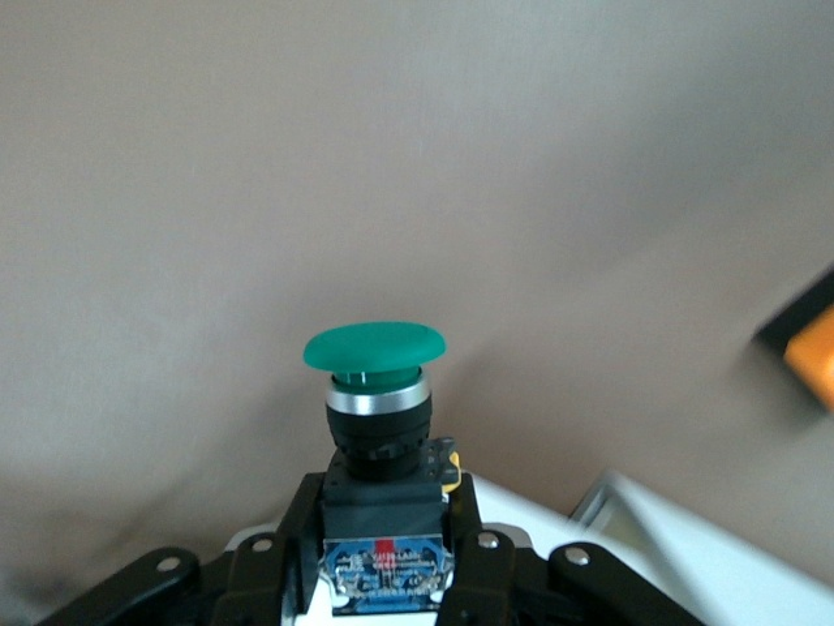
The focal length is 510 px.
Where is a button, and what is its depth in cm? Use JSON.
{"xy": [375, 350], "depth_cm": 13.4}
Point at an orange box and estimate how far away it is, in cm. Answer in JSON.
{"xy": [811, 350], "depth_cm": 30.1}
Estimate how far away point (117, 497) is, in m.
0.368
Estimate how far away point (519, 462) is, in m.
0.368
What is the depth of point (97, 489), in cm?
36.6
